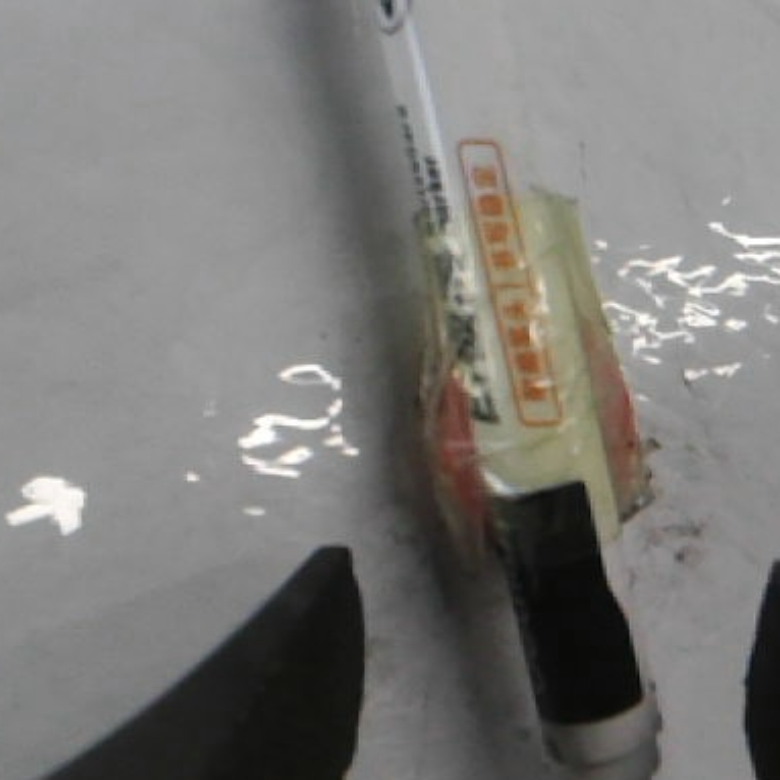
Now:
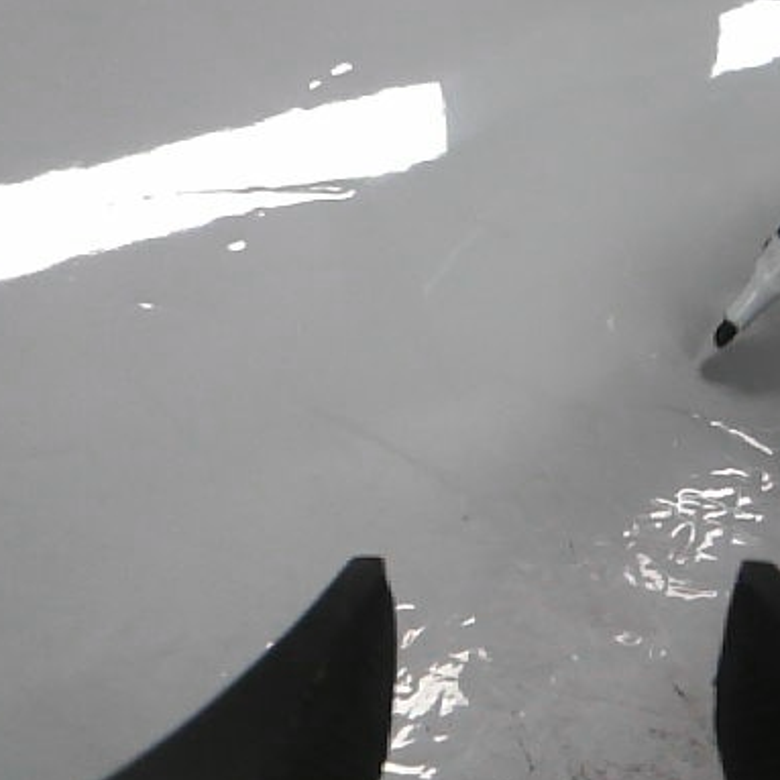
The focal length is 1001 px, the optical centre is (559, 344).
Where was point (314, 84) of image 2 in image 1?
out of view
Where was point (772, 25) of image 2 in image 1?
out of view
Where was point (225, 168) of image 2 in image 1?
out of view
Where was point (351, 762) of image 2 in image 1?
on the gripper
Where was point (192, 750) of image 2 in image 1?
on the gripper
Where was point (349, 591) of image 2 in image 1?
on the gripper
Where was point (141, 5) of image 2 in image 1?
out of view
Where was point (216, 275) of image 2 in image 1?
out of view
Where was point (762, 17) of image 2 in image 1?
out of view
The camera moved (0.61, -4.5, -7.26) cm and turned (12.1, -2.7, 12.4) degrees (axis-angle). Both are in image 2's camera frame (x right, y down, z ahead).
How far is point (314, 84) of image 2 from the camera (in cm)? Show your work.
Match in image 1: out of view, so can't triangulate
Depth ≈ 24.5 cm
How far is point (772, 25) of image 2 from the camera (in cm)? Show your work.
Match in image 1: out of view, so can't triangulate
Depth ≈ 33.7 cm
